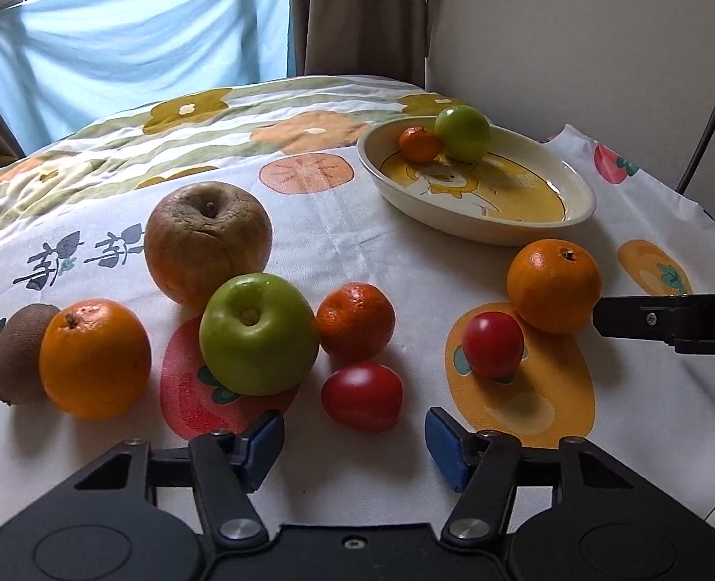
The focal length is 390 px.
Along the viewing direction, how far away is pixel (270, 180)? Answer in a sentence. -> Relative to the camera, pixel (270, 180) sits at a depth of 0.319 metres.
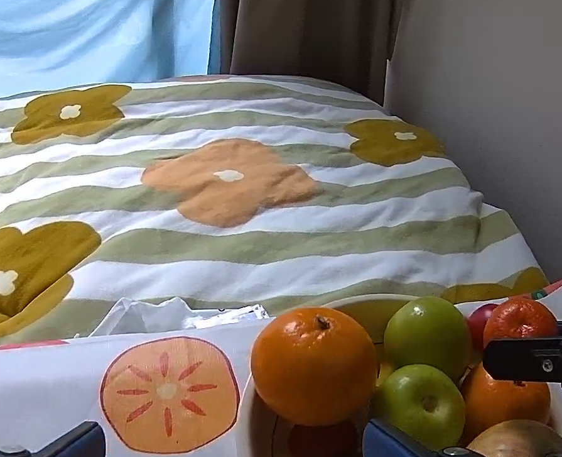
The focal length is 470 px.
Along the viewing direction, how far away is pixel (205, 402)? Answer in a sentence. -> Relative to the camera, pixel (205, 402) sits at a depth of 0.252 metres.
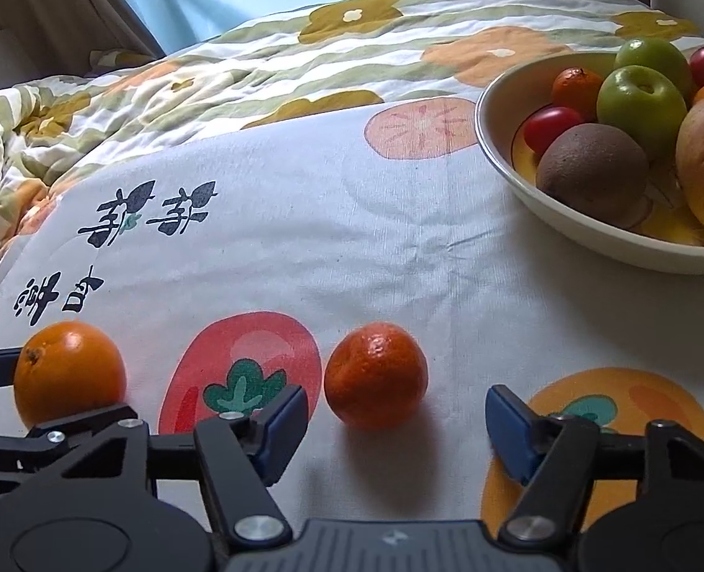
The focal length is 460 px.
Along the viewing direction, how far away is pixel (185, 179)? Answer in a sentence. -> Relative to the camera, pixel (185, 179) sits at a depth of 0.324 metres.
